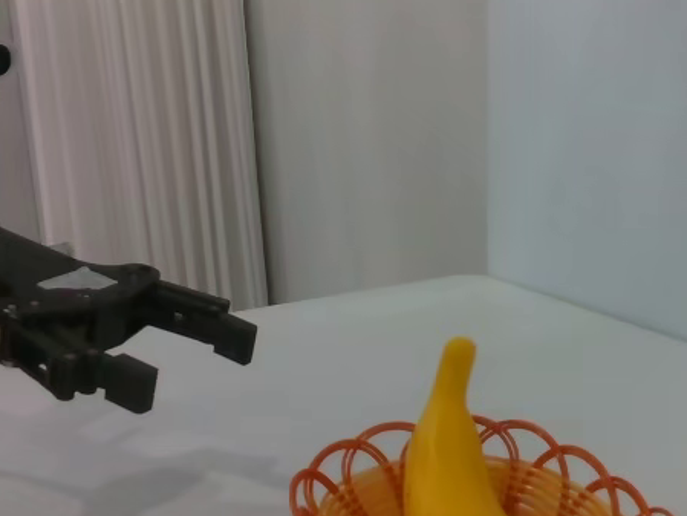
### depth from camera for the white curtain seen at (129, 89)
1673 mm.

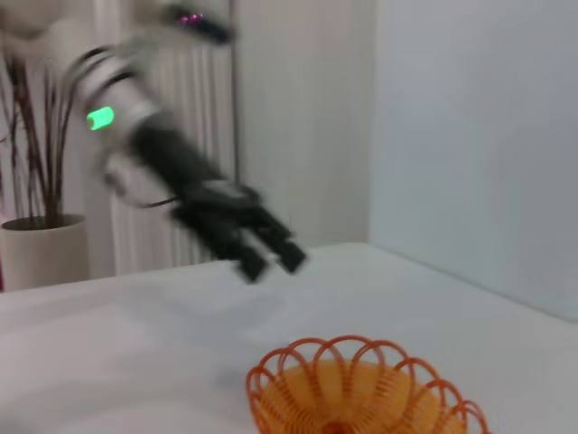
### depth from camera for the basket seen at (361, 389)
409 mm.

